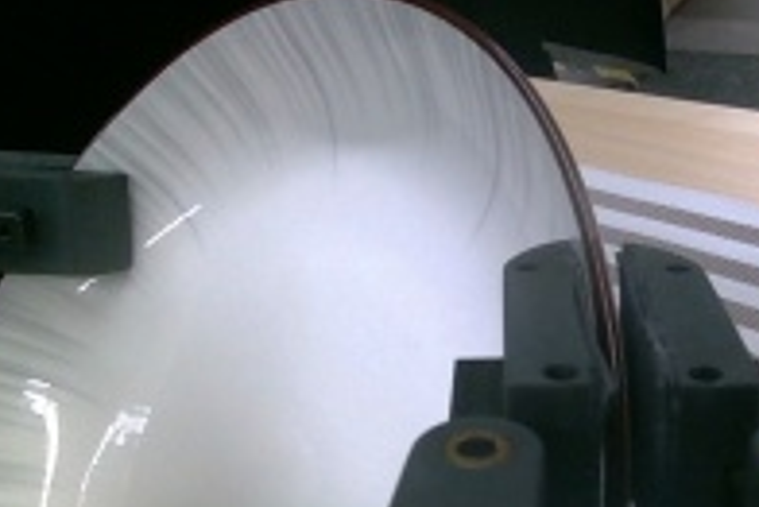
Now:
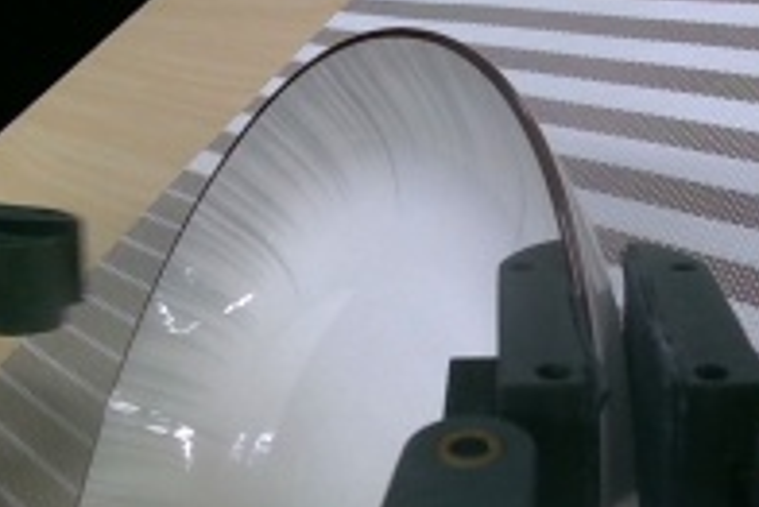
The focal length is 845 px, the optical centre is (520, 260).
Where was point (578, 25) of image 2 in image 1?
[743, 274]
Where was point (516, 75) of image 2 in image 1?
hidden
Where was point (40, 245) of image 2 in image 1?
moved
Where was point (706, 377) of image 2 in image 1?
on the gripper
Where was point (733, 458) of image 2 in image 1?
on the gripper
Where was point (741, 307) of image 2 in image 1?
out of view
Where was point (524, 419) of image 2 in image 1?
on the gripper
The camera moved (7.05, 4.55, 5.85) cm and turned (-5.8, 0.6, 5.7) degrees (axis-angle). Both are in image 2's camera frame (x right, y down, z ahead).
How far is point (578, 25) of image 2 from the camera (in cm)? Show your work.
Same point in image 1: (743, 274)
Lens distortion: small
With the camera's turn undone = (743, 274) rotated by (5.8, -0.6, -5.7) degrees = (731, 167)
Shift in x = 731 - 578 = 153 px
Pixels from centre = 731 - 520 = 211 px
Depth = (focal length * move right - pixels from centre * move ahead) / shift = (845 * 7.05 - 211 * 5.85) / 153 = (5957.25 - 1234.35) / 153 = 4722.9 / 153 = 30.9 cm
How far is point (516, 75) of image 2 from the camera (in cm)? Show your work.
Same point in image 1: hidden, so can't triangulate
Depth ≈ 30.3 cm
